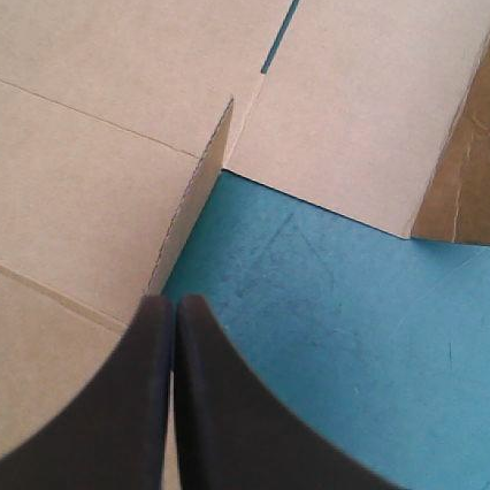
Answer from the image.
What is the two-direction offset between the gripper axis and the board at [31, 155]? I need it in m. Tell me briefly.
Move 0.084 m left and 0.031 m down.
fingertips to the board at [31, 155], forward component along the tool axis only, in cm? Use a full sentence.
In the pointing direction, the distance still to close between the jaws and the board at [31, 155] is 22.6 cm.
